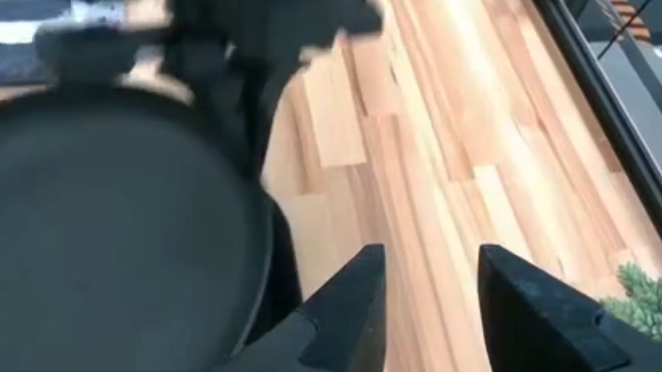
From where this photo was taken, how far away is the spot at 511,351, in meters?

0.082 m

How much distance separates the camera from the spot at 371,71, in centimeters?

53.3 cm

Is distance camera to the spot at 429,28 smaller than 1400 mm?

yes

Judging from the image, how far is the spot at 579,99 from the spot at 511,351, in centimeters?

52.2 cm

